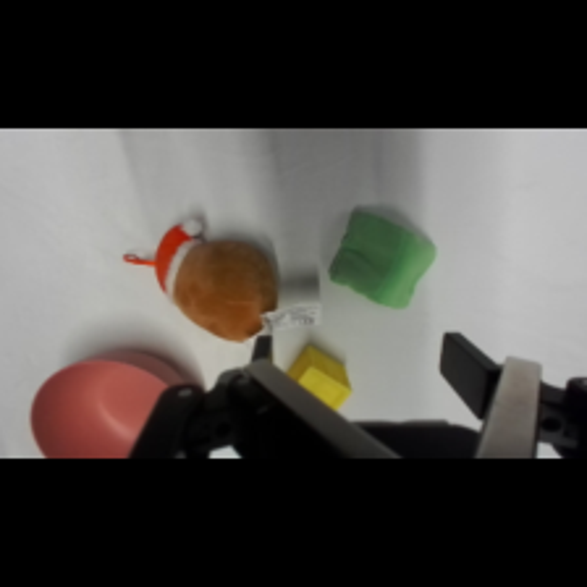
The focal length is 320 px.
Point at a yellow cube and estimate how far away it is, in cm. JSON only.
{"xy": [326, 378], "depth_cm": 33.4}
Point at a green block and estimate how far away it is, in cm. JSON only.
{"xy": [383, 260], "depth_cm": 30.1}
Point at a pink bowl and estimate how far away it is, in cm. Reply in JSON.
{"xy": [98, 407], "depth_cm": 38.9}
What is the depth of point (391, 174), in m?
0.322
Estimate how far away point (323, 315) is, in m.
0.365
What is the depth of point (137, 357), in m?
0.342
